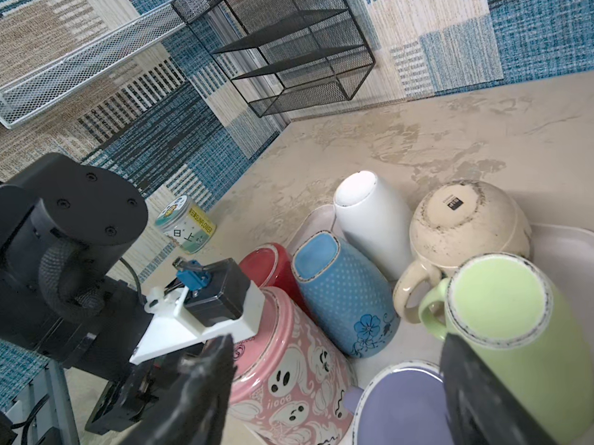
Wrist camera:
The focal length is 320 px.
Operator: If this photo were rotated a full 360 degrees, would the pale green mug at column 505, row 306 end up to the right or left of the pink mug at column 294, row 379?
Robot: right
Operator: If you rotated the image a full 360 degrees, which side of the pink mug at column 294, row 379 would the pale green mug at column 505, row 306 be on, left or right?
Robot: right
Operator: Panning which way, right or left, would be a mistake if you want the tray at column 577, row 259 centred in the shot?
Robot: left
